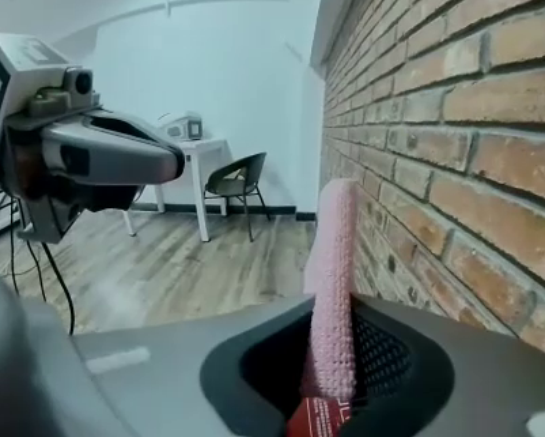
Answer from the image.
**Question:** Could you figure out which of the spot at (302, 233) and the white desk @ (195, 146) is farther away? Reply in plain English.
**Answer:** The spot at (302, 233) is the farther one.

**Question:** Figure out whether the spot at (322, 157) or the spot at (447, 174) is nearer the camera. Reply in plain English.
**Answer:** It's the spot at (447, 174).

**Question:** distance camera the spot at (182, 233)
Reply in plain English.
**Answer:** Around 188 cm.

